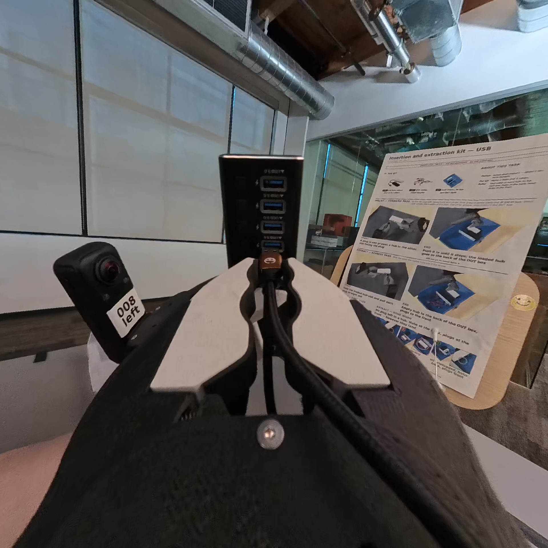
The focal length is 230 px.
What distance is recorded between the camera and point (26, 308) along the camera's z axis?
208.2 centimetres

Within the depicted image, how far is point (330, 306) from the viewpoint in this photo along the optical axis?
9.1 centimetres

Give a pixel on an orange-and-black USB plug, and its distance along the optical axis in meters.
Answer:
(269, 262), 0.133 meters

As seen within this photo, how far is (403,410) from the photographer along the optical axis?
5.8 centimetres

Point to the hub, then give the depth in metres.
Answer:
[237,207], 0.153 metres

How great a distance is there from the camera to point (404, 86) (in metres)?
2.45

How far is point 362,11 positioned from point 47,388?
309.8 centimetres

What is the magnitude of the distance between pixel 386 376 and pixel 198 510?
0.175ft

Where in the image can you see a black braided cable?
(277, 320)

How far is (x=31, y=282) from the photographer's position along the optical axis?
206.2 centimetres

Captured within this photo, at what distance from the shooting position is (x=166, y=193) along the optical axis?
8.909 feet

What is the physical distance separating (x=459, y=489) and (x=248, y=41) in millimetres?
2903

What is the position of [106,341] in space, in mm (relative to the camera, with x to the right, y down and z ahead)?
(-145, 59, 199)

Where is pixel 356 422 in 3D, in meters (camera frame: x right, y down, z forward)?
(0.019, 0.034, 0.052)

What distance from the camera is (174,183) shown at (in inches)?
108.27

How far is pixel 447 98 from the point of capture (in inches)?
86.20

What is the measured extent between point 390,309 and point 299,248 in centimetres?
342.6

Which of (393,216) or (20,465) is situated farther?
(393,216)

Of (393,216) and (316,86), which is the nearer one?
(393,216)
